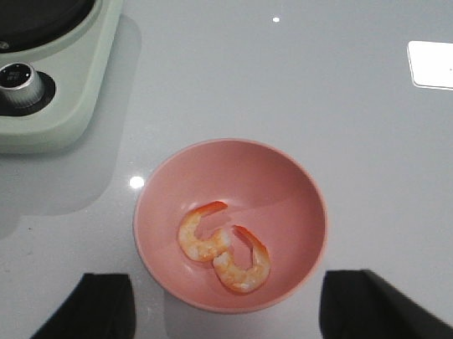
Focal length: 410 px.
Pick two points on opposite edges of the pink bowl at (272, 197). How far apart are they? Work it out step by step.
Real size ≈ 13.3 cm
Edge pixels: (134, 226), (326, 226)
Size in pixels = 326 − 134 = 192 px
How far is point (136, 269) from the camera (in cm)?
33.3
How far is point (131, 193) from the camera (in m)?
0.367
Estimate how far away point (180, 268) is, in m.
0.316
